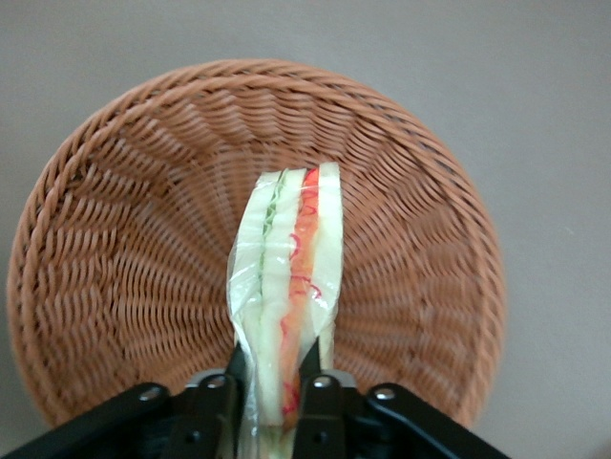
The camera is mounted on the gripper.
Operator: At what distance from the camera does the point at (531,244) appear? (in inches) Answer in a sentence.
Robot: Along the camera's viewing axis, the point at (531,244) is 10.5in out.
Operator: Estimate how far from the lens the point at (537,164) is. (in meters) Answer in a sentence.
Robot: The distance between the lens and the point at (537,164) is 0.259m.
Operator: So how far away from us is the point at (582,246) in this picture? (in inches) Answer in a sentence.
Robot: The point at (582,246) is at a depth of 10.5in.
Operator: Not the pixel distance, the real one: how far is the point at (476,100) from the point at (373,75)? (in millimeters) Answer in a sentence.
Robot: The distance separating the point at (476,100) and the point at (373,75) is roughly 73mm.
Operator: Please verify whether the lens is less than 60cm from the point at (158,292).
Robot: yep
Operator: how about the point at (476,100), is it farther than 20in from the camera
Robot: nope
